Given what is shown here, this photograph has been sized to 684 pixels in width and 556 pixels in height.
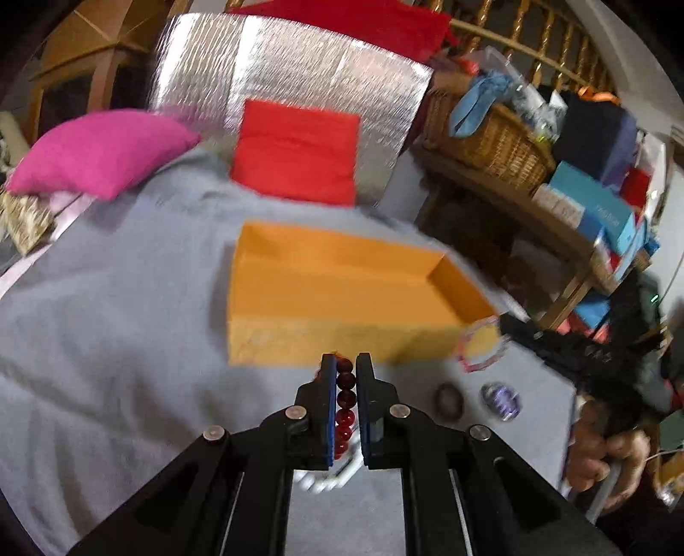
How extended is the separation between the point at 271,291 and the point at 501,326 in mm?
270

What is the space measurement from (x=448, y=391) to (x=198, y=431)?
0.891ft

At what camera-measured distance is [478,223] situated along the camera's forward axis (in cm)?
98.2

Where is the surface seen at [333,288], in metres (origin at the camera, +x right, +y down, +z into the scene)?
(-0.012, -0.007, 0.379)

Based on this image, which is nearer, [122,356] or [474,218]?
[122,356]

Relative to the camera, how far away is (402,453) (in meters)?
0.063

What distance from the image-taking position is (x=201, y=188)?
1.483 ft

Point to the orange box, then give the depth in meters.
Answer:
[342,295], 0.370 meters

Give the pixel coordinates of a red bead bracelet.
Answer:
(345, 400)

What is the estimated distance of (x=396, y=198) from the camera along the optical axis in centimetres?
109.0

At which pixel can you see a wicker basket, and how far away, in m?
(491,137), 0.551 m

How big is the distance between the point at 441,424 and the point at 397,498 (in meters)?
0.098

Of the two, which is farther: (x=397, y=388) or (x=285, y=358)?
(x=397, y=388)

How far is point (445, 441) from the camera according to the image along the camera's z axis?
0.211ft

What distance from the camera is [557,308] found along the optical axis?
55.0 centimetres

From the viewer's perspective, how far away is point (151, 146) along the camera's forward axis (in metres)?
0.332

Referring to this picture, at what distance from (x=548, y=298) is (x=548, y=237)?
1.110 feet

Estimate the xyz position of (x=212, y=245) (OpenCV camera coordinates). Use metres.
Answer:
(-0.207, -0.076, 0.378)

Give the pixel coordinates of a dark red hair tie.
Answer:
(449, 400)

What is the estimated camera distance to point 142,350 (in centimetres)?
20.4

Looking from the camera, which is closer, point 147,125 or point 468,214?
point 147,125

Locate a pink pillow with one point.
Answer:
(102, 152)

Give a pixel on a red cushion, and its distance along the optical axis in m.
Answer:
(299, 150), 0.719 m
